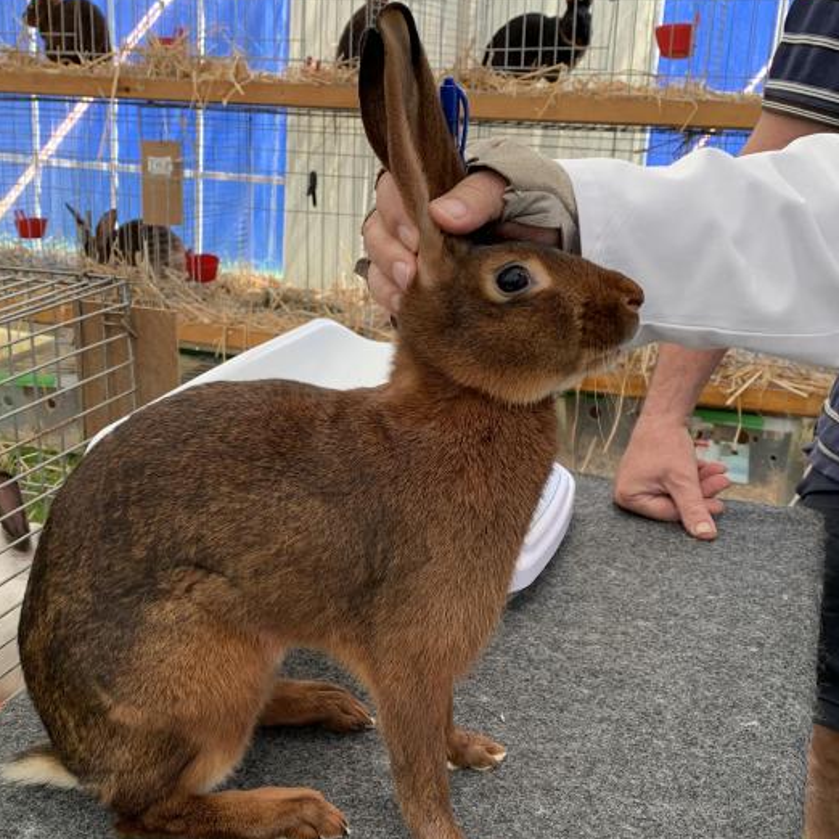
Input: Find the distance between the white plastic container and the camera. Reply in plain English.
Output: 124 centimetres, roughly.
